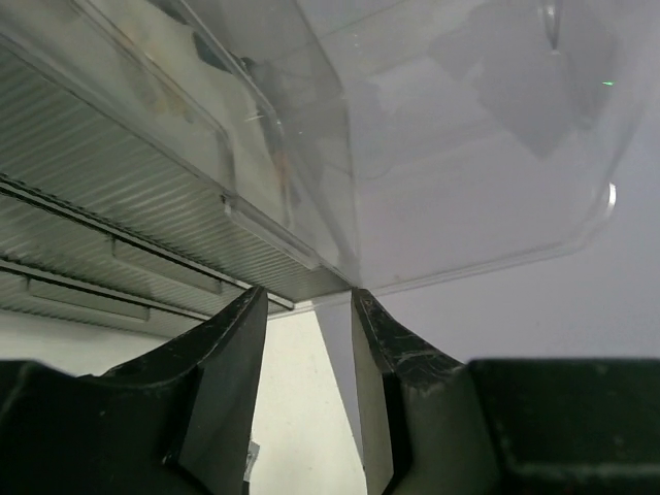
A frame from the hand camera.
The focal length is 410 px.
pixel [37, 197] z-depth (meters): 0.14
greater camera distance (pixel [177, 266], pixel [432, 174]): pixel [432, 174]
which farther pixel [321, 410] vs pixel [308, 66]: pixel [321, 410]
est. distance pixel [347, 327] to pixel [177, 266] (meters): 0.51
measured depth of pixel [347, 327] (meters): 0.68
